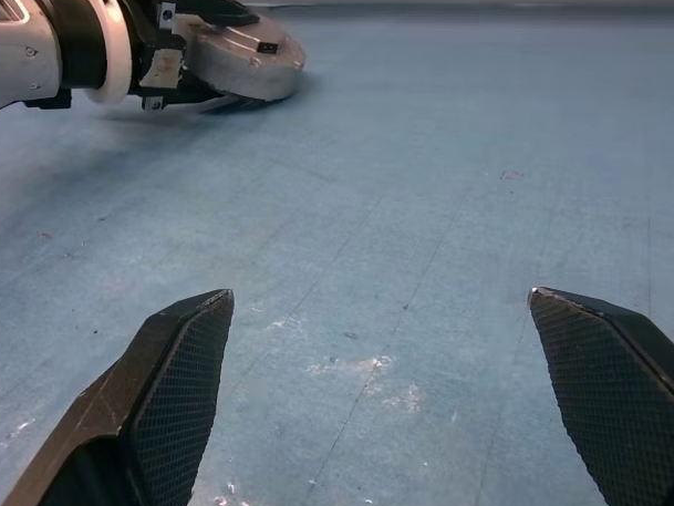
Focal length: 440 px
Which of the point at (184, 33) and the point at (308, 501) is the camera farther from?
Looks like the point at (184, 33).
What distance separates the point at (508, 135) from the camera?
Its depth is about 24.9 cm.
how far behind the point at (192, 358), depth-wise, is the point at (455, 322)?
Something like 7.4 cm.
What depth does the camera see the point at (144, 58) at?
About 25.7 cm from the camera.
